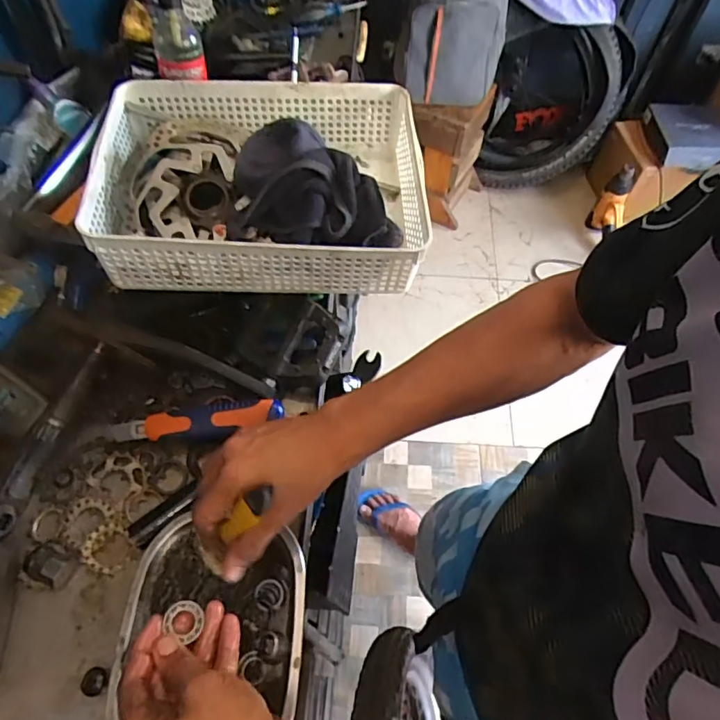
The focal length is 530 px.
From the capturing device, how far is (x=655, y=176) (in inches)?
65.67

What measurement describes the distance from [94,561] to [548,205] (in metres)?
1.823

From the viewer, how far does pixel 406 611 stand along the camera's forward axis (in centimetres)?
122.7

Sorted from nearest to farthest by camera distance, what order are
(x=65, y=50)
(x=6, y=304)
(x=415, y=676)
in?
(x=6, y=304) < (x=65, y=50) < (x=415, y=676)

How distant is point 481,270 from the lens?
5.883 ft

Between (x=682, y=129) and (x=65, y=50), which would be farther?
(x=682, y=129)

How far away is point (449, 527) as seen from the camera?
0.676 m

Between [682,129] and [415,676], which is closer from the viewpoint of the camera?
[415,676]

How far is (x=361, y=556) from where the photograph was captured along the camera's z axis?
1.313 meters

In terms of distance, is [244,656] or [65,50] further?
[65,50]

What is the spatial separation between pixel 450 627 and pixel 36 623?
0.376 meters

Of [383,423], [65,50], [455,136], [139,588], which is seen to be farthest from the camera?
[455,136]

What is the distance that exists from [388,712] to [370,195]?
2.067 ft

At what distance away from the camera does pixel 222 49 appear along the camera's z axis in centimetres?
86.6

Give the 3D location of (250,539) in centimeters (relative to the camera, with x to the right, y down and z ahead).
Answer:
(-8.7, 14.3, 42.1)

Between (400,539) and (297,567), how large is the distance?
2.747 ft

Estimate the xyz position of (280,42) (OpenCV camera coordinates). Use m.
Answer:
(-0.140, -0.558, 0.927)

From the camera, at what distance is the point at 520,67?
5.732 ft

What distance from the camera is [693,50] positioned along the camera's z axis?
1791 millimetres

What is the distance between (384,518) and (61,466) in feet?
2.912

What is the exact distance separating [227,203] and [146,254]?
0.364 ft

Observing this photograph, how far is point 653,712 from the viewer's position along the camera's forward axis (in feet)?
0.652

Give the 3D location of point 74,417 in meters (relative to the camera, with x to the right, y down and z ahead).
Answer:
(-0.288, 0.058, 0.533)
